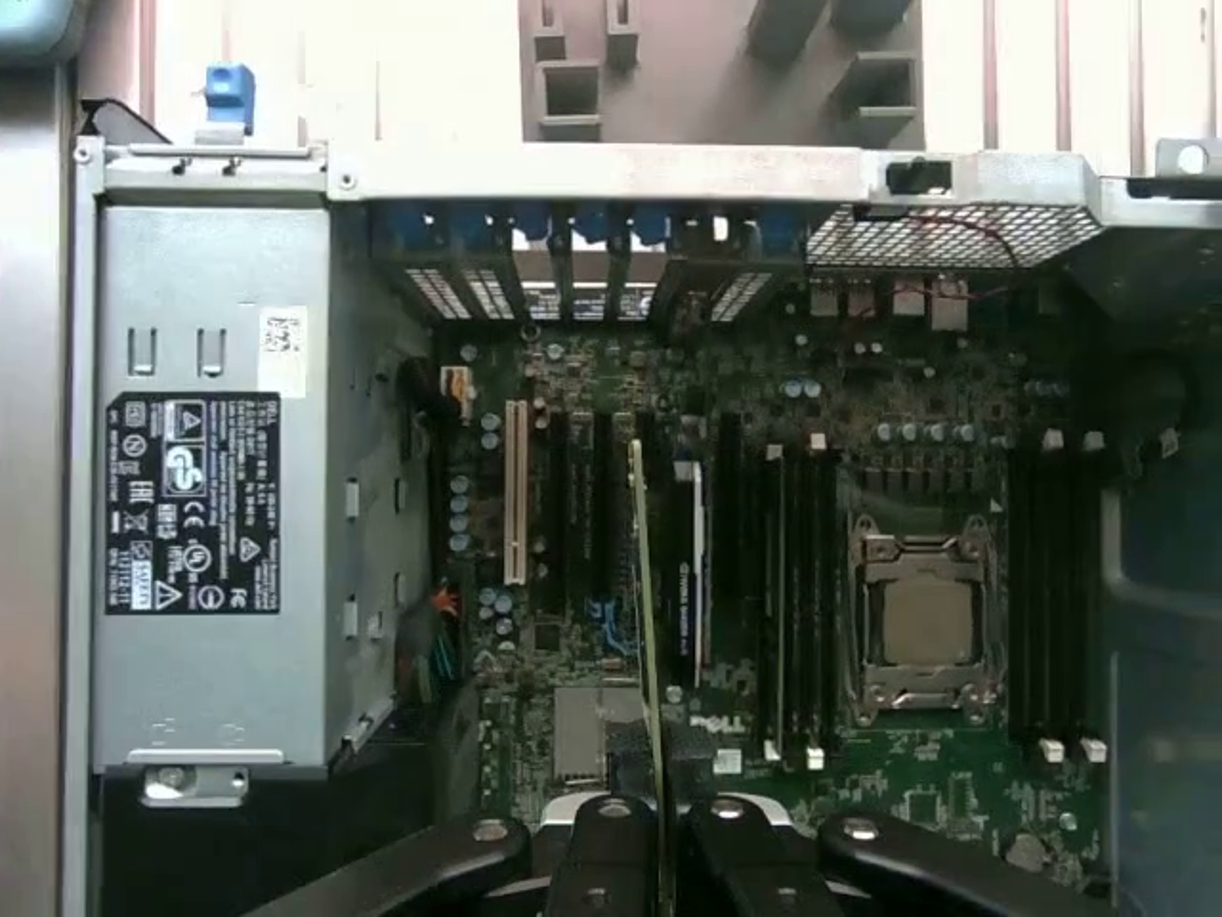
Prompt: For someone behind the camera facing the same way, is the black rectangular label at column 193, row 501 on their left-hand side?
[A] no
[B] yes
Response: B

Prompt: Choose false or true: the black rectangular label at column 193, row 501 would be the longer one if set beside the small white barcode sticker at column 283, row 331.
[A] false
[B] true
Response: B

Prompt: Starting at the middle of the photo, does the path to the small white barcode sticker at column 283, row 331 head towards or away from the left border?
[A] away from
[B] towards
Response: B

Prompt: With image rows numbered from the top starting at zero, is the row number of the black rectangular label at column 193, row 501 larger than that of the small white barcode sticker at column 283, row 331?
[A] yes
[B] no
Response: A

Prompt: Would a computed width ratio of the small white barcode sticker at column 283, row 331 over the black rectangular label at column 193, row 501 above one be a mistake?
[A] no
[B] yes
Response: B

